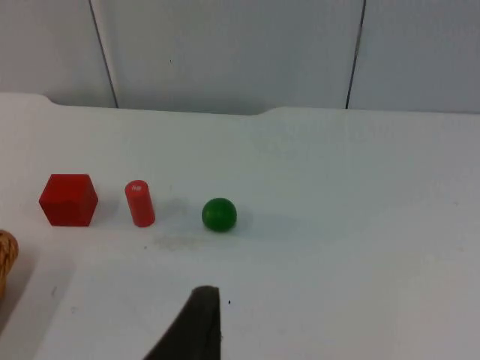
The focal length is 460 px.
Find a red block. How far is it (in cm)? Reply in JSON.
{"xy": [69, 199], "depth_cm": 56.5}
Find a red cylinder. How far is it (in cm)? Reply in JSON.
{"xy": [137, 193], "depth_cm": 55.6}
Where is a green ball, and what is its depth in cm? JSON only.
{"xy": [219, 213], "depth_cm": 56.4}
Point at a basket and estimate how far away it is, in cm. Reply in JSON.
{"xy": [12, 247], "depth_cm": 50.8}
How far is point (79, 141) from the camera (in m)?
0.723
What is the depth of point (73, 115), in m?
0.771
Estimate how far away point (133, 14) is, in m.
0.686
